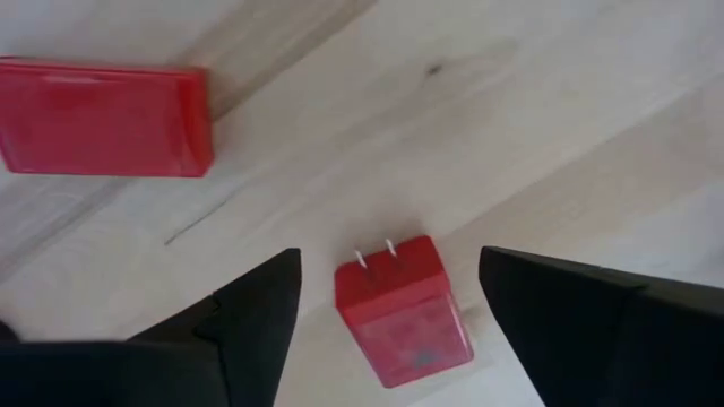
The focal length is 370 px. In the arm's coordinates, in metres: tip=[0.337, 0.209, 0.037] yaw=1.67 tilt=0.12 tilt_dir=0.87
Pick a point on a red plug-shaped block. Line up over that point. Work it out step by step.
Red plug-shaped block: at (403, 311)
Spot straight below the gripper: (377, 197)
Gap right in the picture ≈ 0.007 m
Gap up in the picture ≈ -0.037 m
Picture right, in the arm's axes = (cos(yaw), sin(yaw)) = (cos(1.67), sin(1.67)) = (-0.099, 0.995)
Picture up, in the arm's axes = (-sin(yaw), cos(yaw)) = (-0.995, -0.099)
Move = gap right × picture right + gap up × picture up = 0.007 × (-0.099, 0.995) + (-0.037) × (-0.995, -0.099) = (0.036, 0.011) m
New position = tip + move = (0.337, 0.209) + (0.036, 0.011) = (0.373, 0.220) m
Length of the move = √(0.036² + 0.011²) = 0.038 m
Lined up before the move (within 0.02 m)? 0.038 ≥ 0.02, so no
